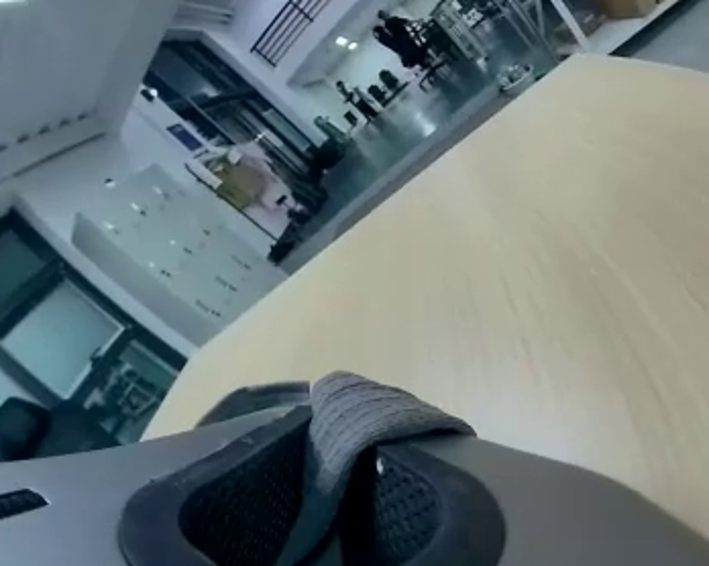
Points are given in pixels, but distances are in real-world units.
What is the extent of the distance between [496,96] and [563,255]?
234.9 cm

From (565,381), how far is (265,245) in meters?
3.279

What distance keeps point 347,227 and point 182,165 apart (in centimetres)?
194.4

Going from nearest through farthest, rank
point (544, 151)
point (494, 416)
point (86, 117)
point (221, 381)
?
1. point (494, 416)
2. point (544, 151)
3. point (221, 381)
4. point (86, 117)

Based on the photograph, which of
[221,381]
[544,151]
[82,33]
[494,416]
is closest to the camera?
[494,416]

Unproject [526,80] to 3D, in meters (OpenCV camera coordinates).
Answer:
(1.183, -1.325, 1.691)

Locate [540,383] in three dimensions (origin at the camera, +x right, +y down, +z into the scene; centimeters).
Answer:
(8.3, 4.5, 12.6)

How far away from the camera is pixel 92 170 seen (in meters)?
2.114

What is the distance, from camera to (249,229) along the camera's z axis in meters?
3.132

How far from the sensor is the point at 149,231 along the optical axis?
1.898 metres

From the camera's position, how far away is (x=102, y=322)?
2.030m

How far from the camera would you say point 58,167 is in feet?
6.072

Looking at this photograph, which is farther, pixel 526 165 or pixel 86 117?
pixel 86 117

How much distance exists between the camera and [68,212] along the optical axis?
5.970ft

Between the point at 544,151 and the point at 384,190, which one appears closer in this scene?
the point at 544,151

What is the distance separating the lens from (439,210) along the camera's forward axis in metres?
0.310

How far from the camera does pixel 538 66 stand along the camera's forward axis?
65.28 inches

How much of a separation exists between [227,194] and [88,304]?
1.796 metres

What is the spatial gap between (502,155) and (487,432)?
258 millimetres

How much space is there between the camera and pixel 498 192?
0.247 metres

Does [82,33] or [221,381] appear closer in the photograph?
[221,381]

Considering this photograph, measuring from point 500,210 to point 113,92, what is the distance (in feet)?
11.446

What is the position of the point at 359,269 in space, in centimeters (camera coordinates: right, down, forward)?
(0.6, -1.6, 36.2)
